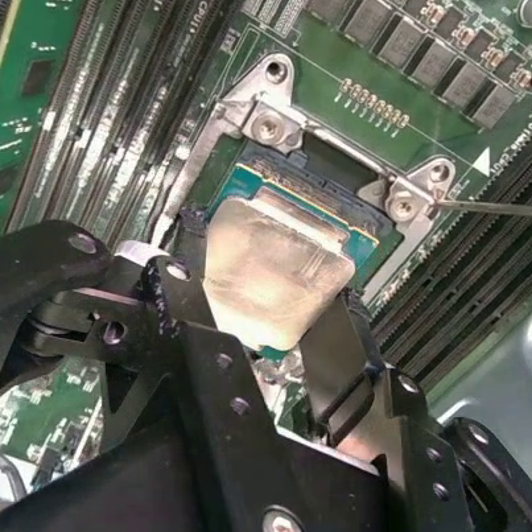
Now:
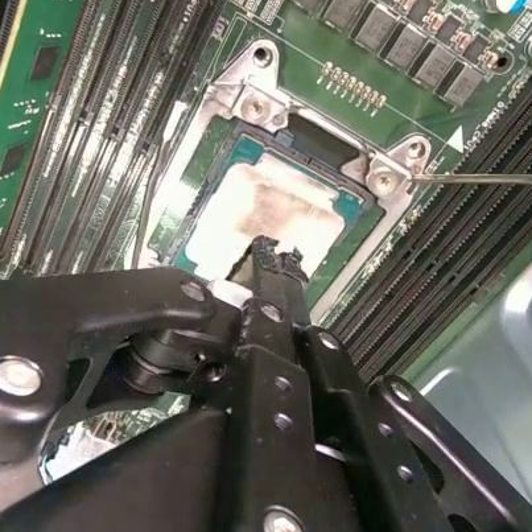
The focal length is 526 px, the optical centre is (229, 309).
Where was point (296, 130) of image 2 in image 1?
[311, 150]
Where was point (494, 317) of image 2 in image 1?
[515, 347]
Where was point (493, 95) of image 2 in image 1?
[524, 116]
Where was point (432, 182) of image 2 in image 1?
[455, 208]
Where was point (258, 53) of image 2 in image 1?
[271, 68]
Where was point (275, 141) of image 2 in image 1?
[287, 163]
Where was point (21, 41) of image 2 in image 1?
[11, 54]
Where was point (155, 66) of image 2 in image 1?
[158, 81]
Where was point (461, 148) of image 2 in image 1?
[487, 171]
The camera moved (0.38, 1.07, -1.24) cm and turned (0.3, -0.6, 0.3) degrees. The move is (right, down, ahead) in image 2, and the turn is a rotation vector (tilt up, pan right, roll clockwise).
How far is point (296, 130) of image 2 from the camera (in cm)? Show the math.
Same point in image 1: (311, 150)
Lens distortion: small
Without the rotation = (311, 150) rotated by (-0.3, 0.6, -0.3) degrees = (316, 152)
Disparity in y = 152 - 130 = 22 px
Pixels from centre = 152 - 309 = -157 px
Depth = (focal length * move down - pixels from centre * move ahead) / disparity = (526 * 1.07 - (-157) * (-1.24)) / 22 = (562.82 - 194.68) / 22 = 368.14 / 22 = 16.7 cm
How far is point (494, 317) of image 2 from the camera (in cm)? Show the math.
Same point in image 1: (515, 347)
Lens distortion: small
Without the rotation = (515, 347) rotated by (-0.3, 0.6, -0.3) degrees = (522, 348)
Disparity in y = 348 - 317 = 31 px
Pixels from centre = 348 - 309 = 39 px
Depth = (focal length * move down - pixels from centre * move ahead) / disparity = (526 * 1.07 - 39 * (-1.24)) / 31 = (562.82 - (-48.36)) / 31 = 611.18 / 31 = 19.7 cm
